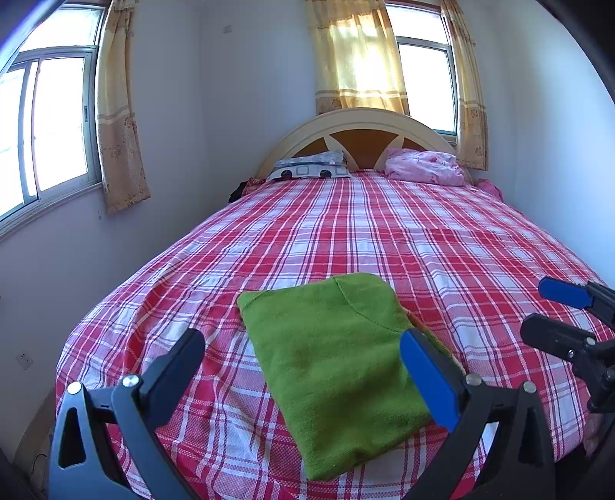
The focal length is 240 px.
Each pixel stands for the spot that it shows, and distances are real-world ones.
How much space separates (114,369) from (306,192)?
1091 millimetres

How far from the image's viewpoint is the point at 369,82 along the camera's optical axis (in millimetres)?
1421

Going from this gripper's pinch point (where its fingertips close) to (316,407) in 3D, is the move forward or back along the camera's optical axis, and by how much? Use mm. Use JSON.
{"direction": "forward", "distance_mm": 56}

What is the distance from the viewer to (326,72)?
1.419 metres

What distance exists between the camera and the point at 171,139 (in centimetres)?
141.5

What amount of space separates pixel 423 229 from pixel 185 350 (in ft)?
2.258

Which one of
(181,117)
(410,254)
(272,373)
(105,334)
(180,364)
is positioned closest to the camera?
(180,364)

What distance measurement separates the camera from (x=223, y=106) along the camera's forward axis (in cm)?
172.2

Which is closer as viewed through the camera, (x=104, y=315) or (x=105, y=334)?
(x=105, y=334)

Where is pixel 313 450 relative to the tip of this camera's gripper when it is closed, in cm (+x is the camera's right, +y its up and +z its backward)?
(1.1, -12.5, -2.2)

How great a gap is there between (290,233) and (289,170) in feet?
3.440

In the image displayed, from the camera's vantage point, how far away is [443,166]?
1.260 meters

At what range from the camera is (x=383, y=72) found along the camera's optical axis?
4.409ft

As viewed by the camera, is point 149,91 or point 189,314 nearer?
point 189,314

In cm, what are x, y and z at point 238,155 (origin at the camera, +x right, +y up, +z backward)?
(-57.1, 97.5, -193.3)

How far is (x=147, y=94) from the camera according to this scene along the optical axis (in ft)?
3.457

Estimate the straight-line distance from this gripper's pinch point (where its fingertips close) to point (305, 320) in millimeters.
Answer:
167

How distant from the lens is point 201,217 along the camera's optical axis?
1902mm

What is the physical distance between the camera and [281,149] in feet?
5.959

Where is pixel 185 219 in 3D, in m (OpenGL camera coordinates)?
(-0.913, 0.346, -1.689)

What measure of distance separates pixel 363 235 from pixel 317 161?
112.7 cm

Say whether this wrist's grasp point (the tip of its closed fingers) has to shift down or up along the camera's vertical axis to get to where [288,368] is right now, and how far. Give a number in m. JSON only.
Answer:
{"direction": "down", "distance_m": 0.076}

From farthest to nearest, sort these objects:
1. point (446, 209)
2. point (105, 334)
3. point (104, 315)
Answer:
point (446, 209)
point (104, 315)
point (105, 334)

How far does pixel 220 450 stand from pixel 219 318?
8.85 inches

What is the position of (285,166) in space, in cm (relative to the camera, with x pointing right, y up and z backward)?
(-10.7, 68.6, -158.4)

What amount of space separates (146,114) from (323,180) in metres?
1.336

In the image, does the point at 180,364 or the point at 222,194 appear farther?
the point at 222,194
